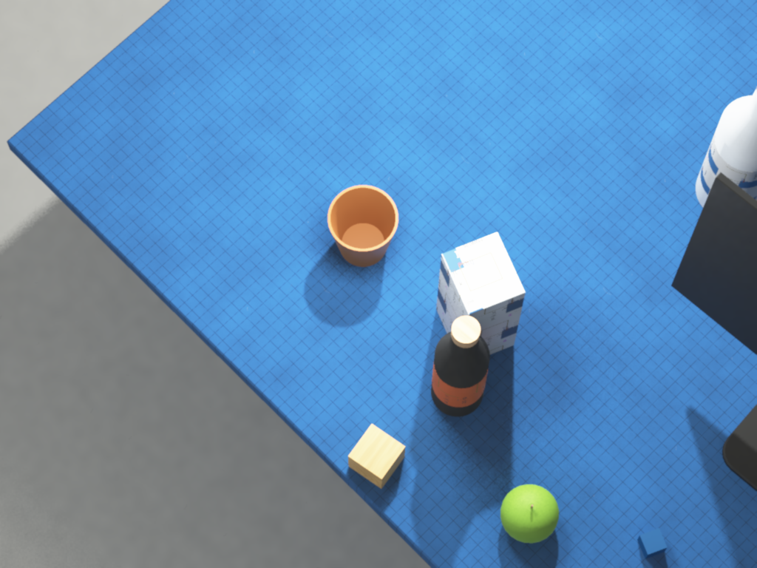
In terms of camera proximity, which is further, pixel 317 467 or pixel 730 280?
pixel 317 467

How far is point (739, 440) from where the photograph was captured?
7.982 feet

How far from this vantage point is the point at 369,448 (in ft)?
7.84

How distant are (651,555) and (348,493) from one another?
0.81 m

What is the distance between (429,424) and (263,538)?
2.373ft

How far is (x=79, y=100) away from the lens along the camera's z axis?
2.58 metres

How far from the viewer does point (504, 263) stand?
231.0cm

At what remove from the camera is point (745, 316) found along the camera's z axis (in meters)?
2.28

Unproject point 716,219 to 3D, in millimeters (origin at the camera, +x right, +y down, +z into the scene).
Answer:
(336, -64, 2140)

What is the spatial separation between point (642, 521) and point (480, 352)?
29.1cm

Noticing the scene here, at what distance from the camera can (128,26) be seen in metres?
3.37

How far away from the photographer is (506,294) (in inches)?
90.51

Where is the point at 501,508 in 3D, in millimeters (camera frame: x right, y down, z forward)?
(136, 248, 2379)

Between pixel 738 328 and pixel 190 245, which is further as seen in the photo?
pixel 190 245

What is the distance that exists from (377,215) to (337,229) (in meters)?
0.05

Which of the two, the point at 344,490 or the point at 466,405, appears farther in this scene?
the point at 344,490

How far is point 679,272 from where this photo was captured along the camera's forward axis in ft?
7.62
